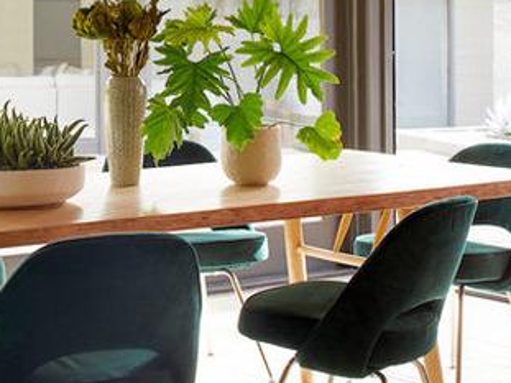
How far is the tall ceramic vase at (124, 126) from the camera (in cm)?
452.3
